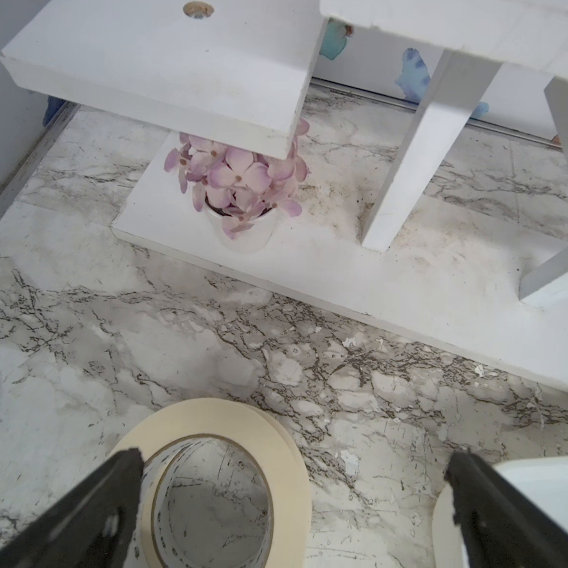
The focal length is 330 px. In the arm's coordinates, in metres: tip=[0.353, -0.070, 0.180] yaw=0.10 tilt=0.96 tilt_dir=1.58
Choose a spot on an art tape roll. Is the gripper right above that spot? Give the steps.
Art tape roll: at (175, 429)
Where the gripper would land: (272, 467)
Offset right in the image ≈ -0.056 m
Offset up in the image ≈ 0.018 m
Image right, in the arm's axes = (cos(yaw), sin(yaw)) = (cos(0.10), sin(0.10)) = (0.995, 0.100)
Image up, in the arm's axes = (-sin(yaw), cos(yaw)) = (-0.100, 0.995)
Move = offset right × image right + offset up × image up = -0.056 × (0.995, 0.100) + 0.018 × (-0.100, 0.995) = (-0.058, 0.012) m
New position = tip + move = (0.353, -0.070) + (-0.058, 0.012) = (0.295, -0.058) m
Distance to move = √((-0.058)² + 0.012²) = 0.059 m
Lined up (within 0.02 m)? 0.059 ≥ 0.02, so no
